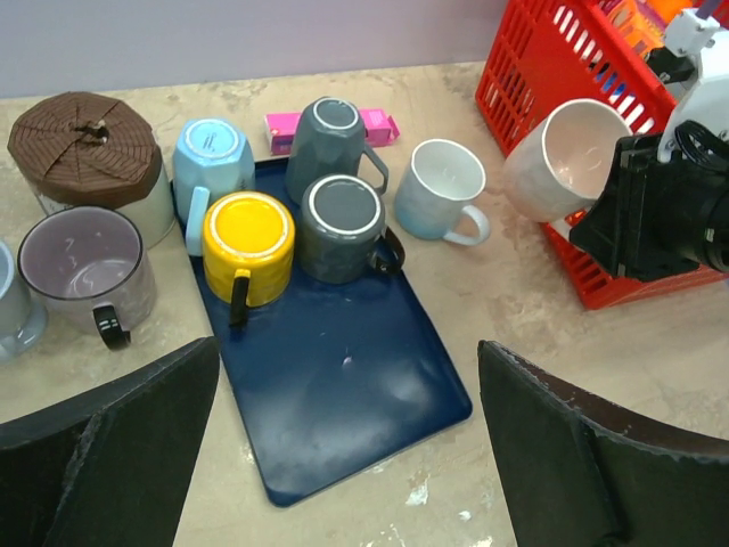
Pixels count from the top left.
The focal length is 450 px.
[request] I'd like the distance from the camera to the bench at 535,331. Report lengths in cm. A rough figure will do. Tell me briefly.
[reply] Around 52 centimeters.
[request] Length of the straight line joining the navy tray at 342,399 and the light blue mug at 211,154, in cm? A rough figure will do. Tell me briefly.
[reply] I'd say 26 centimeters.
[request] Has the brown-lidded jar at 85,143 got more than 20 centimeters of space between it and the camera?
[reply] Yep.
